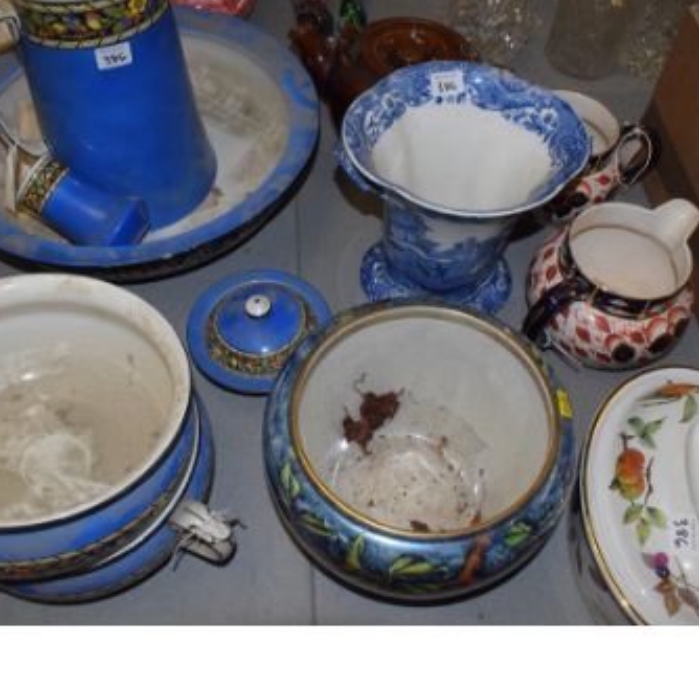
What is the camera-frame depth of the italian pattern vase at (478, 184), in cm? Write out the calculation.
Edge pixels: (338, 156), (591, 156)
True size across the line of sight ≈ 22.5 cm
Apparent size = 591 − 338 = 253 px
Focal length ≈ 780 px
Distance from the camera = focal length × true size ÷ apparent size = 780 × 22.5 ÷ 253 = 69.4 cm
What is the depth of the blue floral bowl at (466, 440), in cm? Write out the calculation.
Edge pixels: (263, 452), (575, 452)
True size across the line of sight ≈ 24.9 cm
Apparent size = 575 − 263 = 312 px
Distance from the camera = focal length × true size ÷ apparent size = 780 × 24.9 ÷ 312 = 62.2 cm
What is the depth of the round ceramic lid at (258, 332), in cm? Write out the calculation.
Edge pixels: (297, 276), (210, 381)
True size across the line of sight ≈ 12.4 cm
Apparent size = √((297 − 210)² + (381 − 276)²) = 136 px
Distance from the camera = focal length × true size ÷ apparent size = 780 × 12.4 ÷ 136 = 71.1 cm
